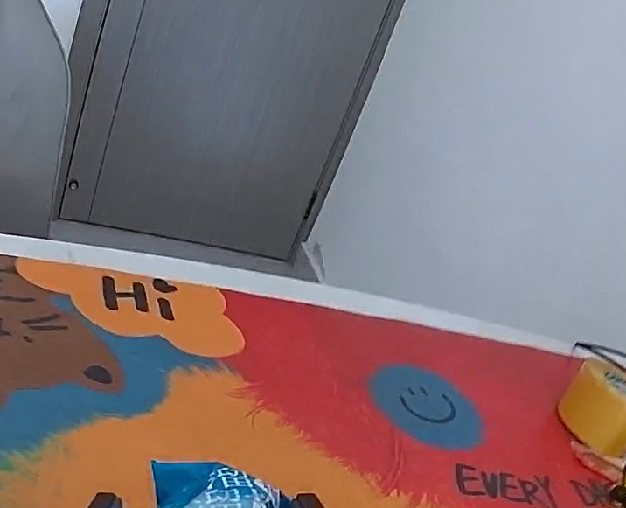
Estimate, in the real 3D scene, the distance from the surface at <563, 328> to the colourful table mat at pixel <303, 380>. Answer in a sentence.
From the surface at <563, 328> to the colourful table mat at pixel <303, 380> it is 31.5 inches.

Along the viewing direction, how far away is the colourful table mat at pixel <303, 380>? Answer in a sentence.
The colourful table mat at pixel <303, 380> has a depth from the camera of 16.8 inches.

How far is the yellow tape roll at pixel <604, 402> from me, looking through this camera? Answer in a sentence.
Relative to the camera, the yellow tape roll at pixel <604, 402> sits at a depth of 19.4 inches.

